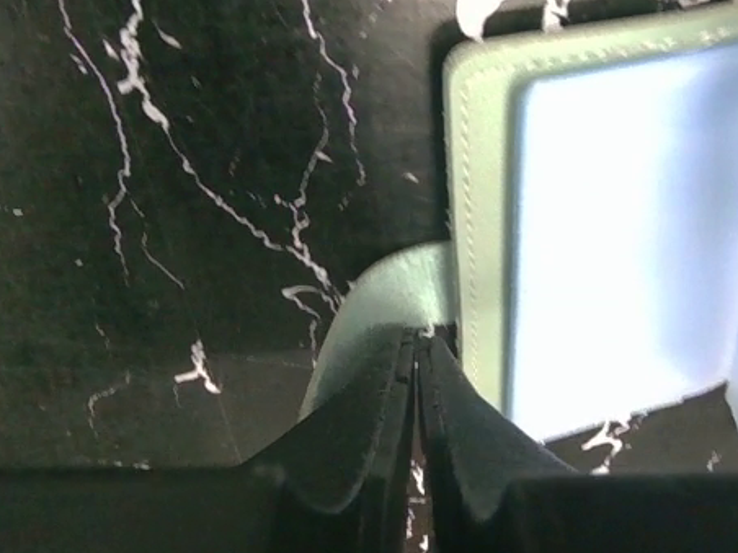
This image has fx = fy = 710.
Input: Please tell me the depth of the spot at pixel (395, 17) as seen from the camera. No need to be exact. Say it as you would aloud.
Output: eleven centimetres
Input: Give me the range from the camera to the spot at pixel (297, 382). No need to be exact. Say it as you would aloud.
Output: sixteen centimetres
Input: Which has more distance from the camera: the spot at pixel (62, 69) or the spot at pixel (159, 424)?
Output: the spot at pixel (159, 424)
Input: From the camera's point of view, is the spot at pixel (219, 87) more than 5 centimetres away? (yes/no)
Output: yes
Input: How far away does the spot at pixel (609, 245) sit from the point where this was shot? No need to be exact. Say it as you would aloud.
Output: fourteen centimetres
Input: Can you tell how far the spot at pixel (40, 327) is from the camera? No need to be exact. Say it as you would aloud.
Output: fourteen centimetres
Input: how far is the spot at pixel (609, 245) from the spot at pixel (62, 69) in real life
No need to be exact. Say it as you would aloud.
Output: ten centimetres
